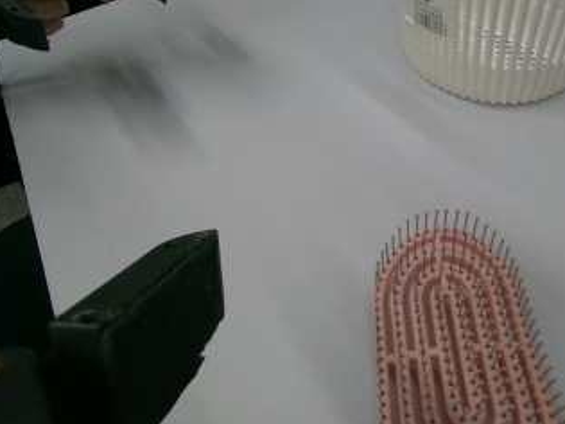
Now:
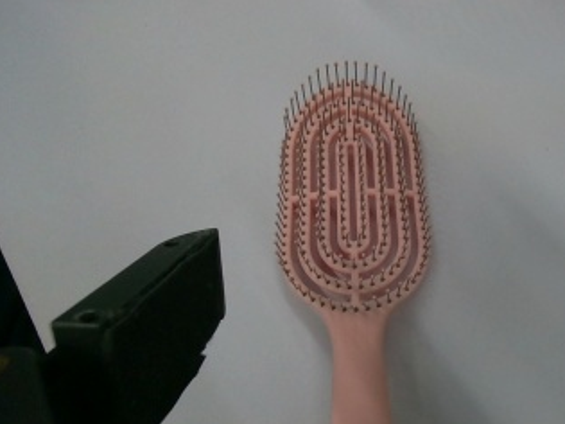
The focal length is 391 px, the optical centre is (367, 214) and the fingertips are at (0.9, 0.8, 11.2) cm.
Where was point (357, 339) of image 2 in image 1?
out of view
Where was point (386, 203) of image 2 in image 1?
[495, 362]
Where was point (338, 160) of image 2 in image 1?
[434, 313]
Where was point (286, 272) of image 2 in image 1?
out of view
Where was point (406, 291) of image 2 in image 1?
out of view
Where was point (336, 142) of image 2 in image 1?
[430, 293]
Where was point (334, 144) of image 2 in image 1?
[428, 295]
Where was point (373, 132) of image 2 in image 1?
[469, 278]
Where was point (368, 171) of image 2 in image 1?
[469, 324]
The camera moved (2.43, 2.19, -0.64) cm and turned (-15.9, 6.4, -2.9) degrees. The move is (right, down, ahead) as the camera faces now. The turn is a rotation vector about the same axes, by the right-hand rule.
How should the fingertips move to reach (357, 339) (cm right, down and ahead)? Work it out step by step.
Same point in image 1: out of view, so can't triangulate
Estimated depth ≈ 15.7 cm
Right of the camera = (x - centre x) × depth / focal length = (357 - 367) × 15.7 / 391 = -0.4 cm
Down from the camera = (y - centre y) × depth / focal length = (339 - 214) × 15.7 / 391 = 5.0 cm
From the fingertips = (right, down, depth) - fingertips = (-0.4, 5.0, 15.7) - (0.9, 0.8, 11.2) = (-1.3, 4.2, 4.5) cm
Would closing now pinch that exact spot? no
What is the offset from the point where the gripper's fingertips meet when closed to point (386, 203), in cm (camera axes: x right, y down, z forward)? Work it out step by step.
Same point in image 1: (495, 362)
Lens distortion: small
Corrected for the turn = (495, 362) rotated by (15.9, -6.4, 2.9) degrees = (437, 249)
Shift in x = 437 - 386 = 51 px
Pixels from centre = 437 - 367 = 70 px
Depth = (focal length × move right - pixels from centre × move ahead) / shift = (391 × 2.43 - 70 × (-0.64)) / 51 = (950.13 - (-44.8)) / 51 = 994.93 / 51 = 19.5 cm
Right of the camera = (x - centre x) × depth / focal length = (386 - 367) × 19.5 / 391 = 0.9 cm
Down from the camera = (y - centre y) × depth / focal length = (203 - 214) × 19.5 / 391 = -0.5 cm
From the fingertips = (right, down, depth) - fingertips = (0.9, -0.5, 19.5) - (0.9, 0.8, 11.2) = (0.0, -1.3, 8.3) cm
Would closing now pinch that exact spot? no
